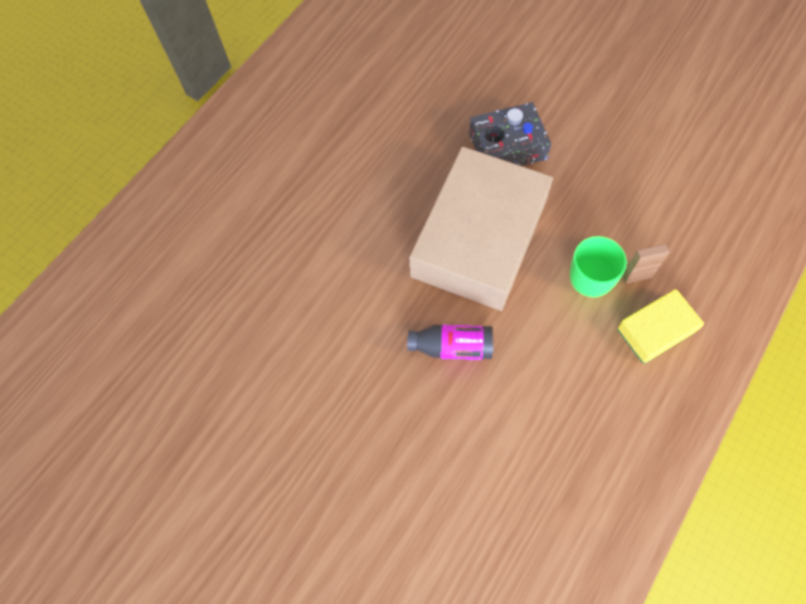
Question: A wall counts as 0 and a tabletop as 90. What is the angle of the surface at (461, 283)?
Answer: about 1 degree

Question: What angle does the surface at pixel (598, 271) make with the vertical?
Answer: about 90 degrees

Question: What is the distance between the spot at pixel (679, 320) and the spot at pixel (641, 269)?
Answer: about 9.3 cm

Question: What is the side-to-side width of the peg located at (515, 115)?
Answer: about 2.5 cm

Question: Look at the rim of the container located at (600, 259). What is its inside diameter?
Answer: about 7.4 cm

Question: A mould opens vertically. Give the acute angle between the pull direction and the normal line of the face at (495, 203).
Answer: about 0 degrees

